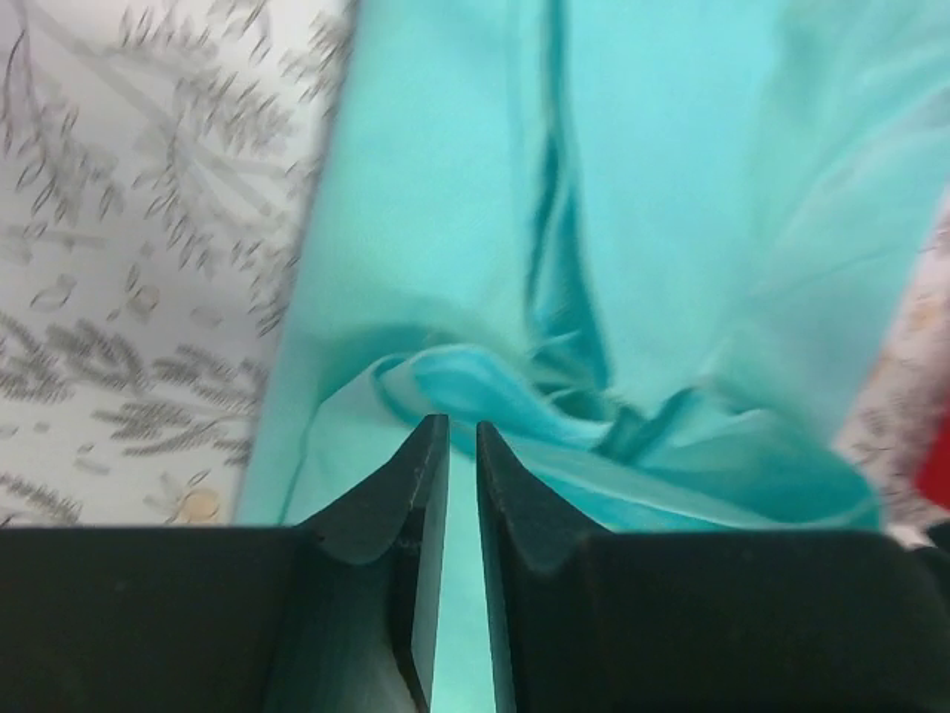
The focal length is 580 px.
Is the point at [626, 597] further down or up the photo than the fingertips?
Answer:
Down.
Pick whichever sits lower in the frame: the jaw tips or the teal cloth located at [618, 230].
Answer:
The jaw tips.
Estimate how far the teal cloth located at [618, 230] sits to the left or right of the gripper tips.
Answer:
5.3 cm right.
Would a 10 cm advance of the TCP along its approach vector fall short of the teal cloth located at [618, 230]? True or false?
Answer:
false
